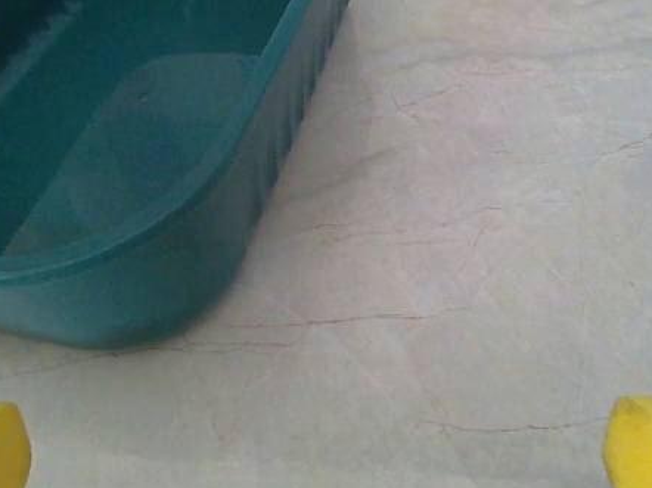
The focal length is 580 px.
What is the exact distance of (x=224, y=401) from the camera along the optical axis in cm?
16.5

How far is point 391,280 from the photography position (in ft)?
0.606

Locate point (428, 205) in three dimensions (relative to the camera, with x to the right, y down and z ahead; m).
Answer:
(0.035, -0.013, 0.201)

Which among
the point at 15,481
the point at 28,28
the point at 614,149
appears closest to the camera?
the point at 15,481

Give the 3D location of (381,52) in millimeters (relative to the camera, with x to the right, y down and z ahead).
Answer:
(24, -84, 251)

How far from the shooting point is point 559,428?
156mm

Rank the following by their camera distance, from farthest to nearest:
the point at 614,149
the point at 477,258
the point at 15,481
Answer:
the point at 614,149
the point at 477,258
the point at 15,481

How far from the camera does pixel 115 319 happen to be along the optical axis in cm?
14.8

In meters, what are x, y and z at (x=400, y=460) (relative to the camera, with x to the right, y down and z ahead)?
(0.019, 0.056, 0.154)

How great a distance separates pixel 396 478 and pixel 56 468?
91 millimetres

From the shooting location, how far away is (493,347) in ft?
0.558

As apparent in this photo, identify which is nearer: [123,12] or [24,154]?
[24,154]

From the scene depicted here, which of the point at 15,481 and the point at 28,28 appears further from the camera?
the point at 28,28

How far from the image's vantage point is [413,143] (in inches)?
8.60

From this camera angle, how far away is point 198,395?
167 millimetres

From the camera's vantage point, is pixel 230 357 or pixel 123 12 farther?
pixel 123 12

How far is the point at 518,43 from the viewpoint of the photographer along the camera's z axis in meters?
0.248

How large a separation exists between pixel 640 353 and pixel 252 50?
0.190m

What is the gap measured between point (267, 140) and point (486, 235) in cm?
7.9

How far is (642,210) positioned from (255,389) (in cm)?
13.8

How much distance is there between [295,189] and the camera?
0.209 m

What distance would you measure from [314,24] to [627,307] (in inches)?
5.12
